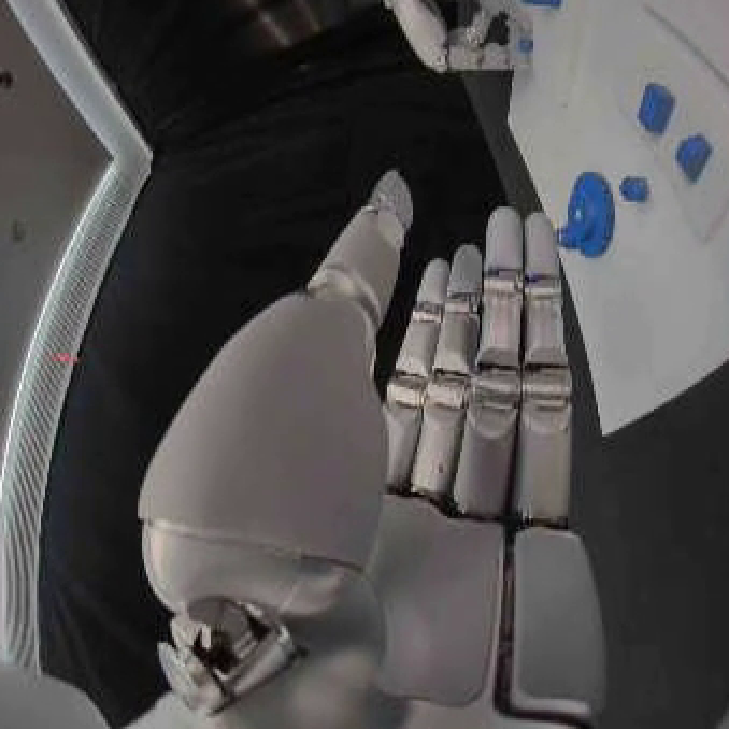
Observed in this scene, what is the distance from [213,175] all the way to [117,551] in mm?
1327

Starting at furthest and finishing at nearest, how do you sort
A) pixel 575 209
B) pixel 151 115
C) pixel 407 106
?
1. pixel 151 115
2. pixel 407 106
3. pixel 575 209

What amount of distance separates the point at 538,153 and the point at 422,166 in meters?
0.66

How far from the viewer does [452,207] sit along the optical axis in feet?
2.60

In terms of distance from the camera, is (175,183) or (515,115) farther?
(175,183)

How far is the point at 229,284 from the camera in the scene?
0.91 meters

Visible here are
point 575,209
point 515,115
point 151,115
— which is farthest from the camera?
point 151,115

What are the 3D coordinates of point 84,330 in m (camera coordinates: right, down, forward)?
(-1.456, -0.101, 1.082)

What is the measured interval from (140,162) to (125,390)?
4.104 feet

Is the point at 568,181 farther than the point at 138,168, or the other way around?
the point at 138,168

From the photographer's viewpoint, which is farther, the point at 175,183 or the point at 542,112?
the point at 175,183

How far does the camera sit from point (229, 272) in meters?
0.92

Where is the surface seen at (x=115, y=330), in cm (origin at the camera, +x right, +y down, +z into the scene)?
(-112.5, -9.5, 101.3)

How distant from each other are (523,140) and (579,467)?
0.34m

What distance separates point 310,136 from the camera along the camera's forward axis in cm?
102.3

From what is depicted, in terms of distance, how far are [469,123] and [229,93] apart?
48.78 inches

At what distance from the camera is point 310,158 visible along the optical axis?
98.4 centimetres

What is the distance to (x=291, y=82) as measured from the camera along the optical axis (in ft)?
3.62

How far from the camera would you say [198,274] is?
96.1 centimetres

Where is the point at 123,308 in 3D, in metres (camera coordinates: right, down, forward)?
(-1.099, -0.178, 1.037)

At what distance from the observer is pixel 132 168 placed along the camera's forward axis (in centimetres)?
124.7

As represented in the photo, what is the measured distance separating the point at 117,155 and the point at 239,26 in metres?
0.97

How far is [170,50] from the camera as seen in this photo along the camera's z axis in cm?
92.8
